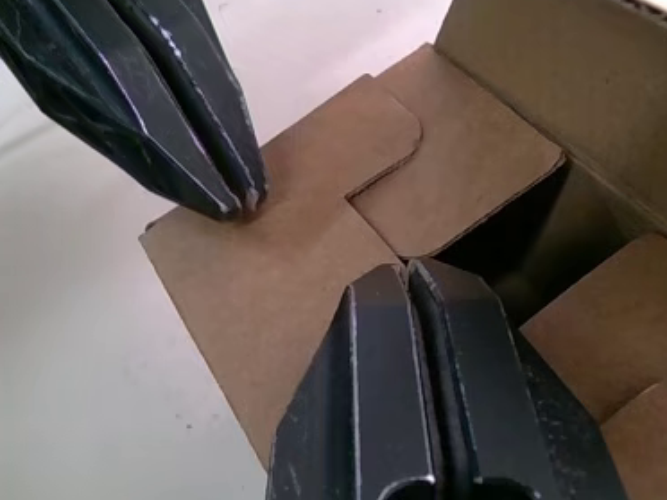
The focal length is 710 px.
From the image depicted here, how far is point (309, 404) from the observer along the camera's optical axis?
7.1 centimetres

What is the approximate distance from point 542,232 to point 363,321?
6.1 centimetres

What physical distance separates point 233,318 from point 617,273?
5.9 centimetres

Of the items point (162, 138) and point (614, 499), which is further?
point (162, 138)

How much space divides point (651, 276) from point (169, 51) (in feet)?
0.271

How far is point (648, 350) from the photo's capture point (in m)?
0.093

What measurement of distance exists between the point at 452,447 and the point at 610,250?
0.066 metres

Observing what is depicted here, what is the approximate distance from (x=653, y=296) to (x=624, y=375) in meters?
0.013

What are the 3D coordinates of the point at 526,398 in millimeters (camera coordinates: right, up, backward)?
(19, -14, -67)

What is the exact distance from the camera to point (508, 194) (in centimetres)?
11.6

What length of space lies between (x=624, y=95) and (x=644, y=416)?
4.6 cm

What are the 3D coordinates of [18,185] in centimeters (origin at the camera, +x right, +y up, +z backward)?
(-11.3, 2.3, -25.6)

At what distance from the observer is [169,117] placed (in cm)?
11.1

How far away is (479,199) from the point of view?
4.60 inches

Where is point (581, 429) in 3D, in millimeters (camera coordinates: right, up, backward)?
(24, -17, -66)

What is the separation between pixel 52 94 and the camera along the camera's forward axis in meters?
0.115

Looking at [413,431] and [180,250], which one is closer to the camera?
[413,431]

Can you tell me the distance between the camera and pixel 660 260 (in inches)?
3.92

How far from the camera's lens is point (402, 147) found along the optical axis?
0.126m

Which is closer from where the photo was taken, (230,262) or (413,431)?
(413,431)

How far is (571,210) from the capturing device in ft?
0.392
